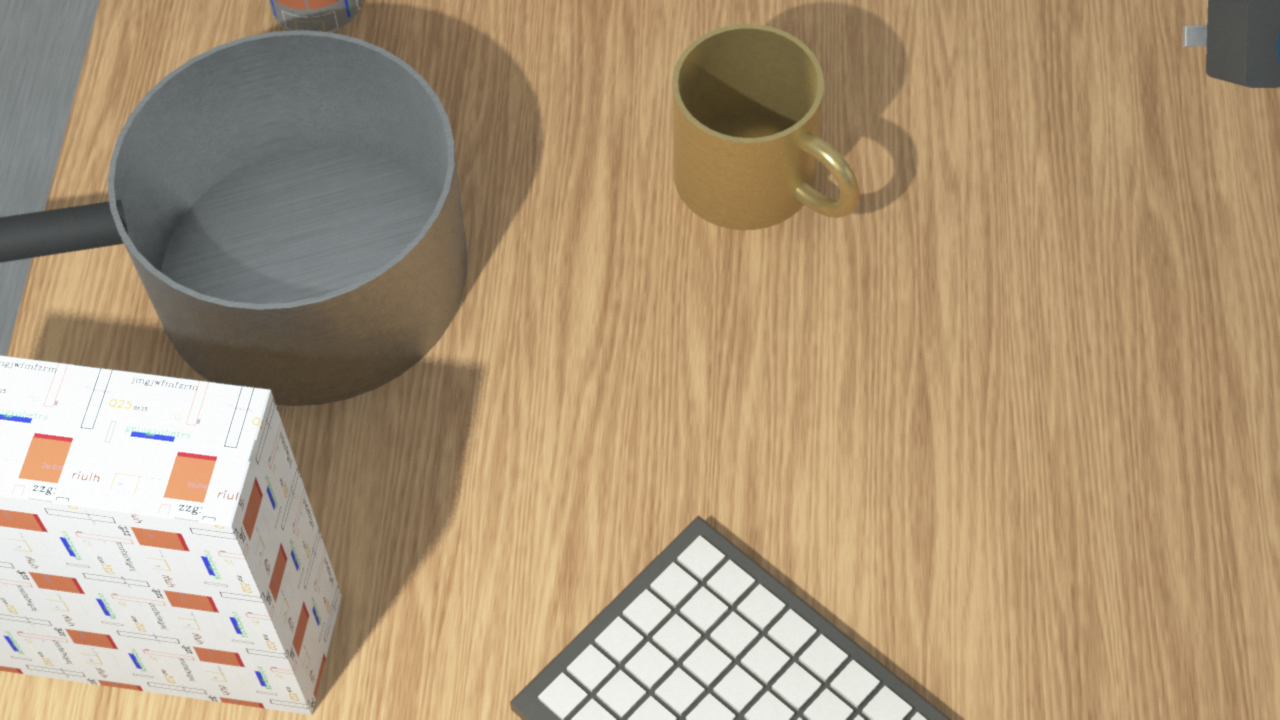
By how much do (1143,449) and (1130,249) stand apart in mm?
121

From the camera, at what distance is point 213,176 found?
1.103m

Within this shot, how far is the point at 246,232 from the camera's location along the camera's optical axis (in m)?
1.091

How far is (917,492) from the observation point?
1.006 meters

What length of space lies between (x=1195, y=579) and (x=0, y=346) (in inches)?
52.80

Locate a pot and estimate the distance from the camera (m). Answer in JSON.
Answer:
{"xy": [283, 215], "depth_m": 1.096}

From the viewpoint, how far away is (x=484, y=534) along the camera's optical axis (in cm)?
99.9

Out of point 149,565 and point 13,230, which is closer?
point 149,565

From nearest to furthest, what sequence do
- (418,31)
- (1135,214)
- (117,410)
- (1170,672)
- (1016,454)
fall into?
1. (117,410)
2. (1170,672)
3. (1016,454)
4. (1135,214)
5. (418,31)

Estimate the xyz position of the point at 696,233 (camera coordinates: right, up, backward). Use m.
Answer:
(0.030, 0.068, -1.089)

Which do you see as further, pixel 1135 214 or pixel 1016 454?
pixel 1135 214

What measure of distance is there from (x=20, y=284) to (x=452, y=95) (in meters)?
1.013

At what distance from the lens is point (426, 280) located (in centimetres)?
100.5

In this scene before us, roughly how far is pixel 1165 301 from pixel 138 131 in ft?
1.749

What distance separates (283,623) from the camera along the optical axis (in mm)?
880

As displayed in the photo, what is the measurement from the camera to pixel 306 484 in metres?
1.015

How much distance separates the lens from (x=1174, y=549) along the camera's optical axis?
38.85 inches

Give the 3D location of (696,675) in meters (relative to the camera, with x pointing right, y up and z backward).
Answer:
(0.026, -0.146, -0.941)
